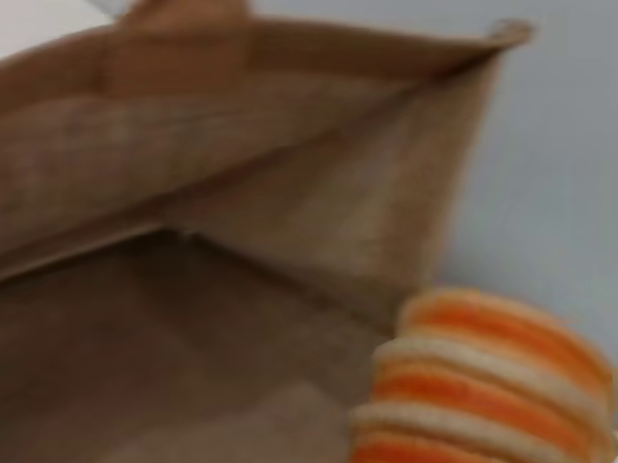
Question: How far is point <188, 260> located from the bag near <93, 296>? Report lengths in mm.
Answer: 52 millimetres

Question: At what distance from the camera does the bag near <93, 296> appear? Report lengths in mm.
Answer: 403 millimetres

Question: What's the camera's distance to point <188, 260>? Report lengths in mm.
Answer: 427 millimetres

